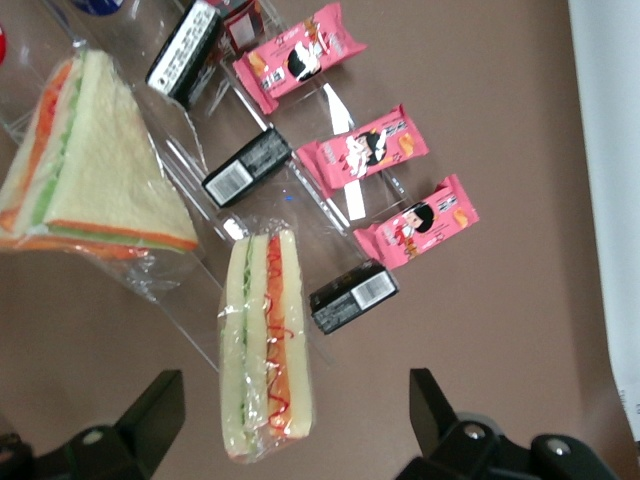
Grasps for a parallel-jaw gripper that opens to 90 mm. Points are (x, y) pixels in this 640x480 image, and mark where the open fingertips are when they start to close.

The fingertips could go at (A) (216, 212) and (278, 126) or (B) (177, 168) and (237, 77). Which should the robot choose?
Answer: A

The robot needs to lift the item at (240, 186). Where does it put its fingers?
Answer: [[230, 146], [269, 197]]

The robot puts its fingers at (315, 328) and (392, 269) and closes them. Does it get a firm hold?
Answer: No

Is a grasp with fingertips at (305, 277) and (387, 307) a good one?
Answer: No

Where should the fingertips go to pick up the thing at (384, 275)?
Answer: [[337, 249], [356, 334]]

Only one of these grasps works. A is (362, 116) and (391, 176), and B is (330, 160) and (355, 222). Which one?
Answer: A

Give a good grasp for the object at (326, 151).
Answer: [[348, 123], [374, 183]]

